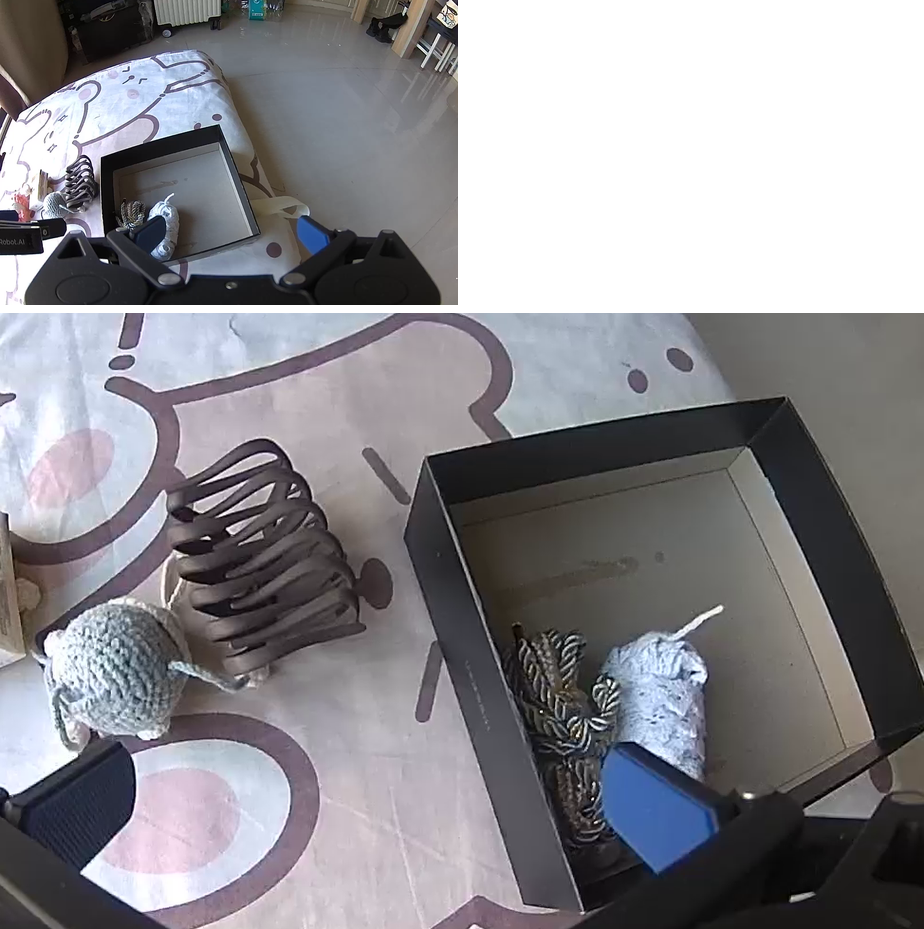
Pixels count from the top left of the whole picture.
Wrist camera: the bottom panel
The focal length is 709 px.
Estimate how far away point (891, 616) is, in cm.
26.3
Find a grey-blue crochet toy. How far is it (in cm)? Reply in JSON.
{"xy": [119, 665], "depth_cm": 24.6}
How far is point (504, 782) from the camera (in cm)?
26.2
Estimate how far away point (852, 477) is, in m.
0.59
